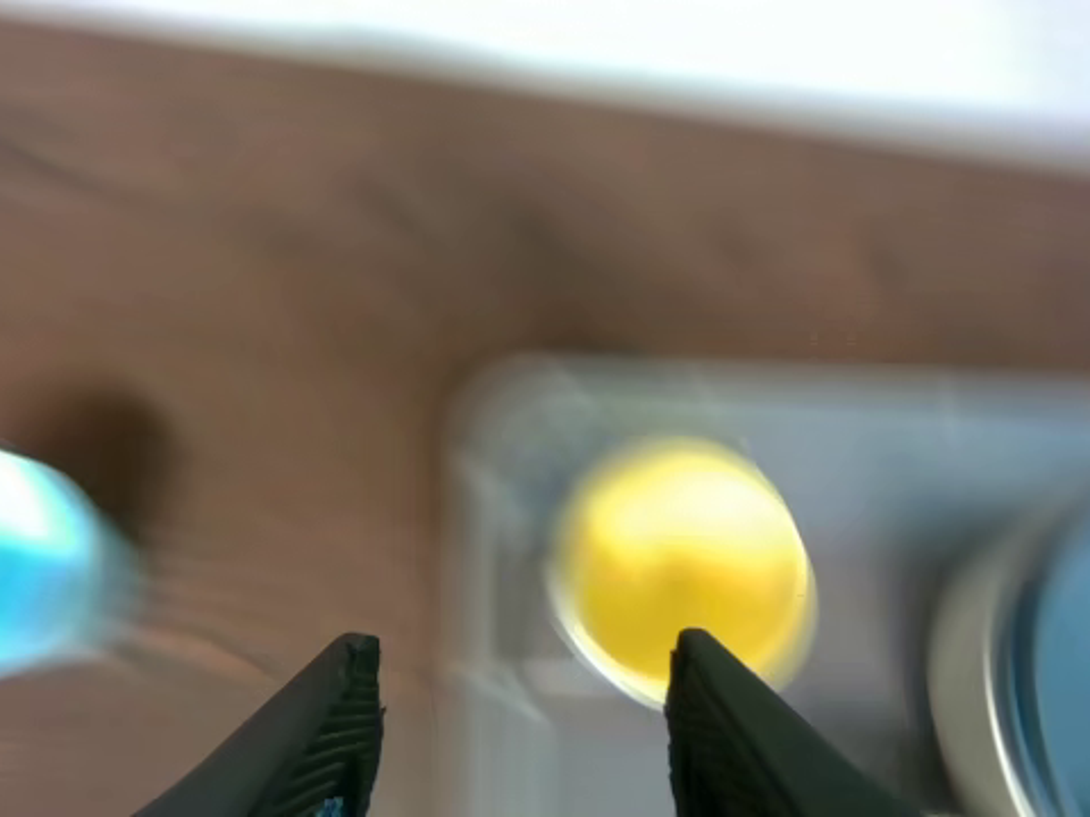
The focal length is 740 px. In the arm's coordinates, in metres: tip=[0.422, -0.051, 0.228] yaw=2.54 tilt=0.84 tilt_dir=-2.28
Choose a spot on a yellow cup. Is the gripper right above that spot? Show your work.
Yellow cup: pixel (680, 554)
Going straight down, the gripper lands at: (438, 691)
Error right in the picture ≈ 0.067 m
Error up in the picture ≈ 0.037 m
Picture right, in the arm's axes = (cos(yaw), sin(yaw)) = (cos(2.54), sin(2.54)) = (-0.824, 0.566)
Picture up, in the arm's axes = (-sin(yaw), cos(yaw)) = (-0.566, -0.824)
Move = error right * picture right + error up * picture up = 0.067 * (-0.824, 0.566) + 0.037 * (-0.566, -0.824) = (-0.076, 0.007) m
Goal = tip + move = (0.422, -0.051) + (-0.076, 0.007) = (0.346, -0.044) m
Length of the move = sqrt((-0.076)^2 + 0.007^2) = 0.076 m
Lined up (within 0.02 m)? 0.076 >= 0.02, so no
